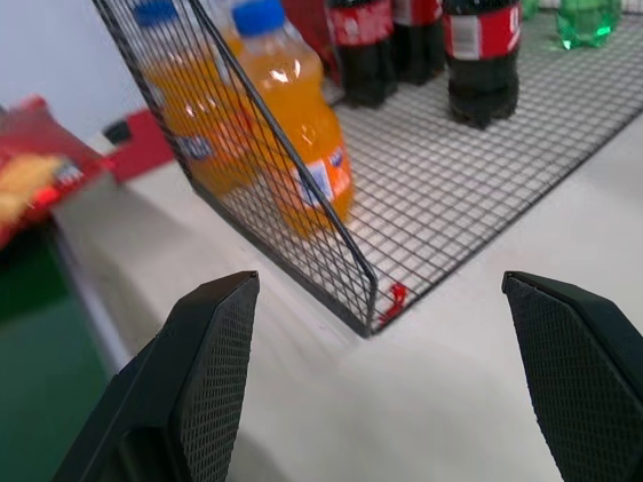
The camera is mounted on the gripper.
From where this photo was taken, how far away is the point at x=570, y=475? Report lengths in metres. about 0.075 m
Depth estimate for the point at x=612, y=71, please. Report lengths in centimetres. about 41.2 cm
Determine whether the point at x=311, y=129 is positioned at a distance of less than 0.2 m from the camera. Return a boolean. false
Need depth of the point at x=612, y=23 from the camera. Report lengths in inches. about 17.1 in
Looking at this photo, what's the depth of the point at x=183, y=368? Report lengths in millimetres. about 65 mm
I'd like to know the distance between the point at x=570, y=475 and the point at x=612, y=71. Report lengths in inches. about 17.9 in
